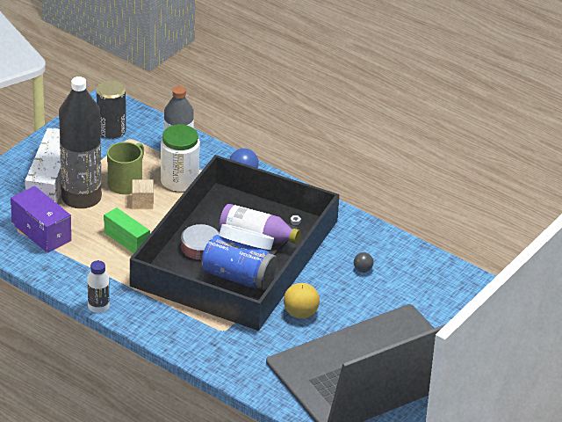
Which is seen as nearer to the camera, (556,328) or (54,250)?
(556,328)

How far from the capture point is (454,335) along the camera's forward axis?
3841 millimetres

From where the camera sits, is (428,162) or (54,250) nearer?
(54,250)

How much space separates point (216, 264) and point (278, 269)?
0.498ft

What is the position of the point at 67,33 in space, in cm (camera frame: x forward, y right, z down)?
(654.5, -64.5, -53.4)

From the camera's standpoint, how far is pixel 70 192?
471.1 cm

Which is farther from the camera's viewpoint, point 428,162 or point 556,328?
point 428,162

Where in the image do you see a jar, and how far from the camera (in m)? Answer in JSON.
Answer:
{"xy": [239, 262], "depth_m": 4.501}

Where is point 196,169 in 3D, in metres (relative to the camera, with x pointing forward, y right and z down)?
(4.771, -0.186, -0.092)

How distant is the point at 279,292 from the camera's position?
450.0 centimetres

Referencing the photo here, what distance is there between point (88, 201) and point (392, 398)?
34.86 inches

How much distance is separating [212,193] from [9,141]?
1481 mm

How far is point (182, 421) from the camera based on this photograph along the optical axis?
17.334ft

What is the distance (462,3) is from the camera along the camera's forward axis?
6.755 m

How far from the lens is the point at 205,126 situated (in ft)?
20.385

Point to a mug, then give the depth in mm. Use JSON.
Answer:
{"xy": [124, 166], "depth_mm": 4727}

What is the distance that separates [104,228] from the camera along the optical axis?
4.660 metres

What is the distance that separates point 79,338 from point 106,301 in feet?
3.457

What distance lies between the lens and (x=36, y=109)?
5.704 meters
